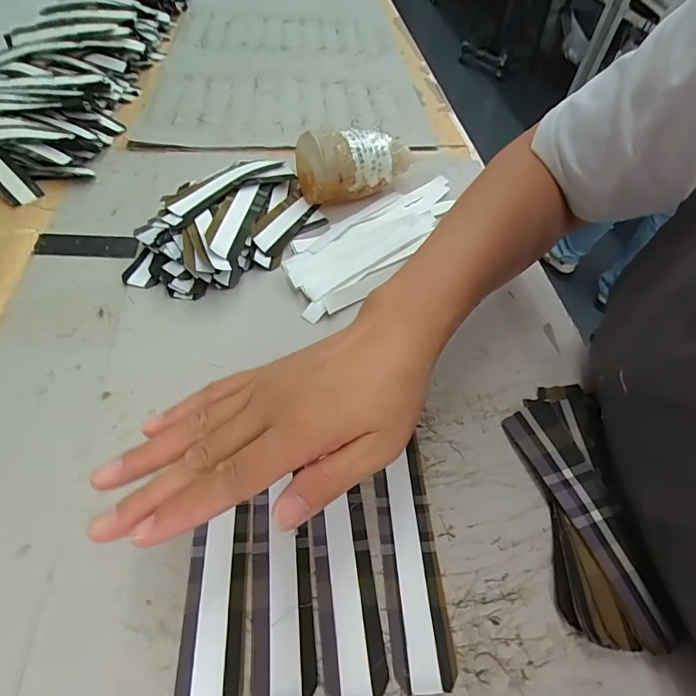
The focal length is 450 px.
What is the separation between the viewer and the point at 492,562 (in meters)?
0.255

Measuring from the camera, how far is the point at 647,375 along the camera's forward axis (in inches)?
8.68

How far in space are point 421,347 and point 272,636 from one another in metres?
0.166

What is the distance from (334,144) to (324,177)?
1.17 inches

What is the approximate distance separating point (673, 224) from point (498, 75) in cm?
228.7

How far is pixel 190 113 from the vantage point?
55.1 cm

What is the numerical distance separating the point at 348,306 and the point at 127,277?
0.189 metres

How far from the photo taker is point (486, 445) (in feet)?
0.988

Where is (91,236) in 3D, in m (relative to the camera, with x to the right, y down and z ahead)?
(-0.239, -0.104, 0.416)

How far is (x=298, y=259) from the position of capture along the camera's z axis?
1.293ft

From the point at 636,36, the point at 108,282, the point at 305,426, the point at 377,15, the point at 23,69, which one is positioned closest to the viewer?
the point at 305,426

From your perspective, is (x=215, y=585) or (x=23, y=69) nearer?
(x=215, y=585)

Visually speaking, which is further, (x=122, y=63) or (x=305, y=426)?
(x=122, y=63)

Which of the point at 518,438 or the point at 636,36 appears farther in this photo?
the point at 636,36

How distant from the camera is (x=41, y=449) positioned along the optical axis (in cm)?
28.5

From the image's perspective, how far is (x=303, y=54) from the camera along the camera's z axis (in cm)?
69.7

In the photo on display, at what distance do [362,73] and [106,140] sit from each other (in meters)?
0.363

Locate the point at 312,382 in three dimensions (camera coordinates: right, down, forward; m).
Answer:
(-0.017, 0.016, 0.208)

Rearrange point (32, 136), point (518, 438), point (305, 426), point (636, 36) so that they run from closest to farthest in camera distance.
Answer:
point (305, 426)
point (518, 438)
point (32, 136)
point (636, 36)

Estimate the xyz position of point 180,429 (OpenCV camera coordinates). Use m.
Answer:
(-0.079, 0.038, 0.211)

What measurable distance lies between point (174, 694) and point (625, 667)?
0.222 metres

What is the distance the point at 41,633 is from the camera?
22.5 cm

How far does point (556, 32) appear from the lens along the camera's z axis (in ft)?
7.075
